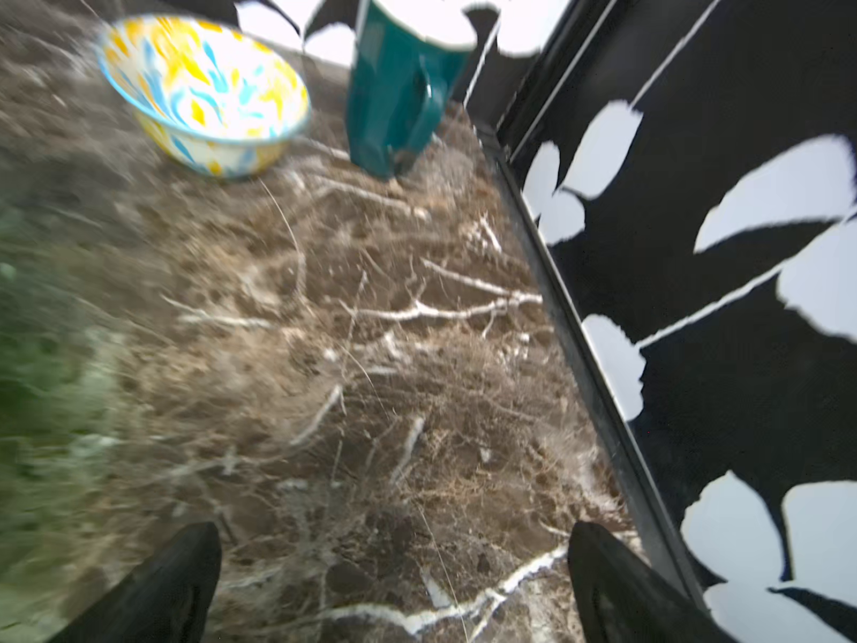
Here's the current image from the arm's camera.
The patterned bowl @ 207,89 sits 31 cm from the gripper's fingertips.
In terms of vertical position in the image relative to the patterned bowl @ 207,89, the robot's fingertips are further down.
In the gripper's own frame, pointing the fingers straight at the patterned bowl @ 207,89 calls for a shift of 14 cm to the left and 12 cm up.
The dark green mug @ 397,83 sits 26 cm from the gripper's fingertips.
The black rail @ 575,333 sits 31 cm from the gripper's fingertips.
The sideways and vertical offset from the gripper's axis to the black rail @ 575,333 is 18 cm to the right and 7 cm down.
